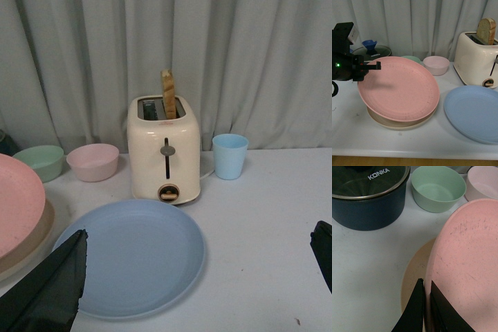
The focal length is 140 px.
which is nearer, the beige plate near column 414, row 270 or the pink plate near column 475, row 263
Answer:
pink plate
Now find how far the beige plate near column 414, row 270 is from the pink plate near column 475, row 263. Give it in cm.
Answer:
9.2
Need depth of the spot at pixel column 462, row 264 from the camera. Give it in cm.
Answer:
14.0
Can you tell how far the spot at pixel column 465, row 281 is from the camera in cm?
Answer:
13.5
